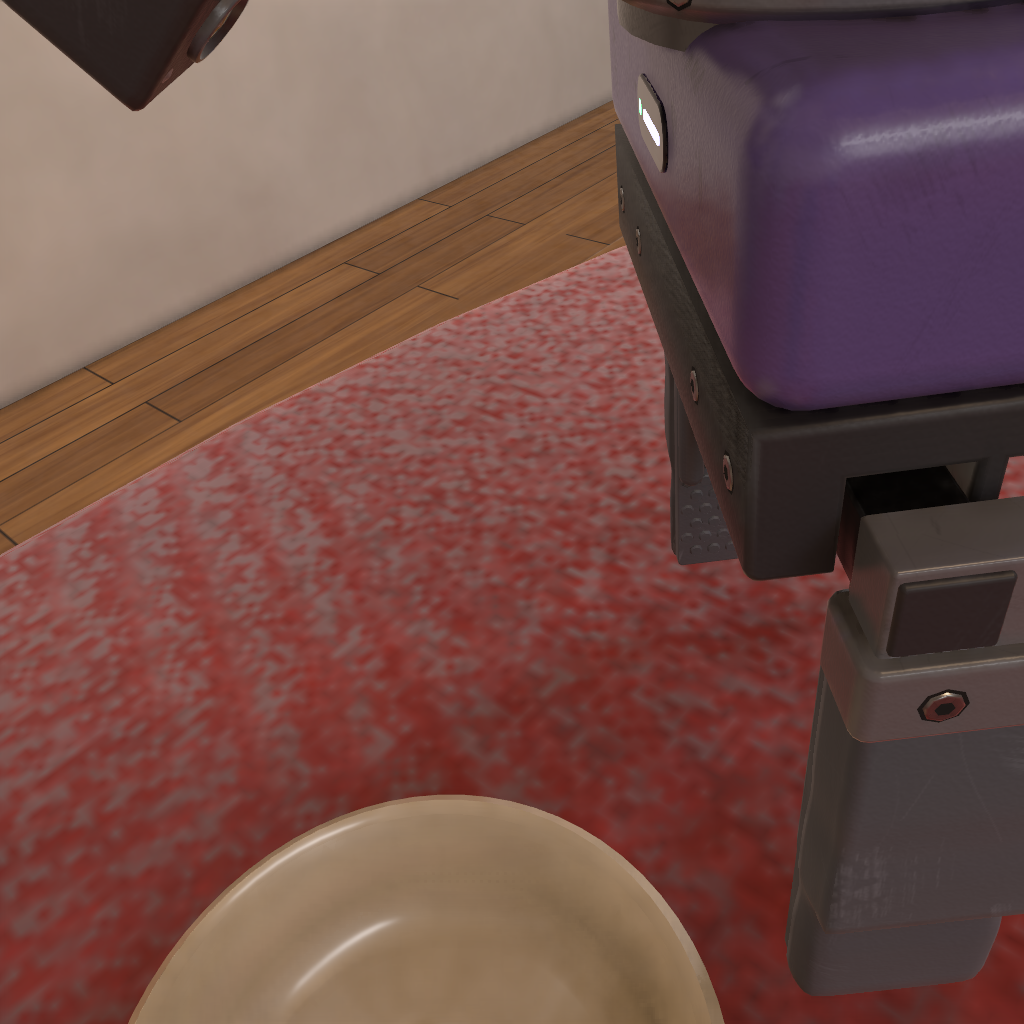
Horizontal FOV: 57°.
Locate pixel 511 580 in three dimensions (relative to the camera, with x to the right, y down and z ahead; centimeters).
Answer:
(0.0, 1.9, 25.6)

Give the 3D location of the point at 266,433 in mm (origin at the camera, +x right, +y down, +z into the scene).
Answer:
(-86, -27, 328)

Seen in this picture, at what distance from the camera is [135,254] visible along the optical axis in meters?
2.01

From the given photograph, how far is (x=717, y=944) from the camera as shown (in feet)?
0.57

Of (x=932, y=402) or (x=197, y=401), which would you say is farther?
(x=197, y=401)

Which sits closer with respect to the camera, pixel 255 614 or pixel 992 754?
pixel 992 754

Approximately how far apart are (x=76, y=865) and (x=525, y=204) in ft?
7.79

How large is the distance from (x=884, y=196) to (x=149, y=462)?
176.1 centimetres

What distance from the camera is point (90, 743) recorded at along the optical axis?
0.23 m

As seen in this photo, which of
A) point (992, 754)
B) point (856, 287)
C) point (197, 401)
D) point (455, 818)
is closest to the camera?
point (856, 287)

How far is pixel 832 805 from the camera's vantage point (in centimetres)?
11.2

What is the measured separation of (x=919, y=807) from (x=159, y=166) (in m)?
2.17

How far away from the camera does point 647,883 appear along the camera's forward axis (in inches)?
5.88

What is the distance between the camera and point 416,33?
2344 mm

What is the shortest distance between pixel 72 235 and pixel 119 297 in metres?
0.16

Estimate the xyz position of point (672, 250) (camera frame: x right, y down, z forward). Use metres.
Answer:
(0.021, -0.034, 0.121)

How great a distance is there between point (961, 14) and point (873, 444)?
0.04m

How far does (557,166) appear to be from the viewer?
2593 mm

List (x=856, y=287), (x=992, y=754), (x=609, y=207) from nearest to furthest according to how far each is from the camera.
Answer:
(x=856, y=287), (x=992, y=754), (x=609, y=207)

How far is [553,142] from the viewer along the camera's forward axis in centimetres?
274.8

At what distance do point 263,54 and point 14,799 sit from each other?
2.18 m

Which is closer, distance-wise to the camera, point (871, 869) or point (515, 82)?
point (871, 869)

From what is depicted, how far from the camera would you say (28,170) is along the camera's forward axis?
1.80 metres
